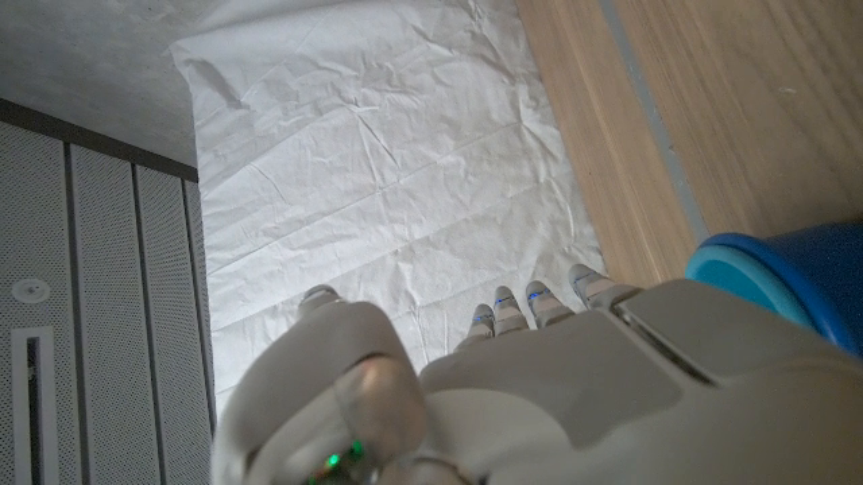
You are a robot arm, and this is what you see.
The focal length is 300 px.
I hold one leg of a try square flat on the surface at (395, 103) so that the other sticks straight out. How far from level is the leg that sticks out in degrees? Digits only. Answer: 1
